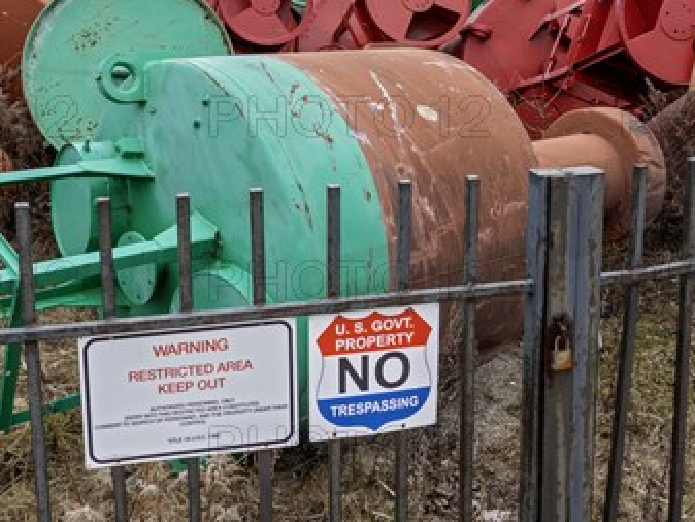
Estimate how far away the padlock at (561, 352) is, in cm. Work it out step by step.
Opposite edges: (559, 336), (559, 372)
True span: about 6.6 cm
Span in the image = 372 - 336 = 36 px
Focal length: about 970 px
Depth = focal length * true span / span in the image = 970 * 6.6 / 36 = 177.8 cm
